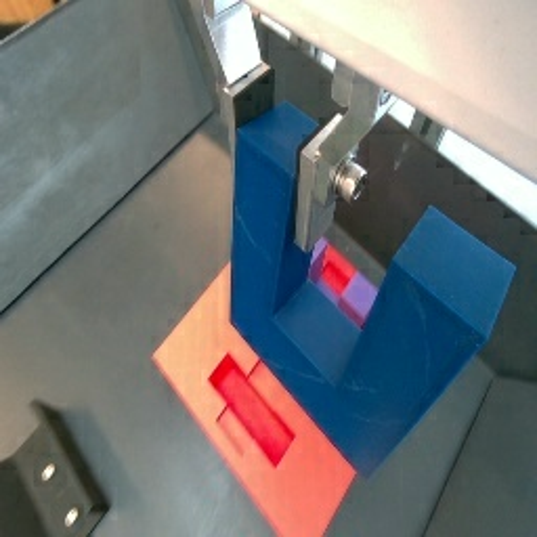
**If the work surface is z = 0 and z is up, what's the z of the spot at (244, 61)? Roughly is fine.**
Its height is 342 mm.

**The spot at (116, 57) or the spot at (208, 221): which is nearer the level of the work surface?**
It's the spot at (208, 221).

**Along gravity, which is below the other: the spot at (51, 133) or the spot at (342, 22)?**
The spot at (51, 133) is lower.

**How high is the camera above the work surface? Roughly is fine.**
It's 425 mm up.

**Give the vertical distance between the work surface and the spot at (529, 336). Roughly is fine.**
Its height is 73 mm.

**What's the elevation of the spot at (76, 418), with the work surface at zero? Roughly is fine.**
It's 0 mm up.

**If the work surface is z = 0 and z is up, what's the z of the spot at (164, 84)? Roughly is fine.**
Its height is 52 mm.

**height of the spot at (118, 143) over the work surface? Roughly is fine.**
It's 41 mm up.

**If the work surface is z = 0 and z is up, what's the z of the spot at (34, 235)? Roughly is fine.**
Its height is 32 mm.

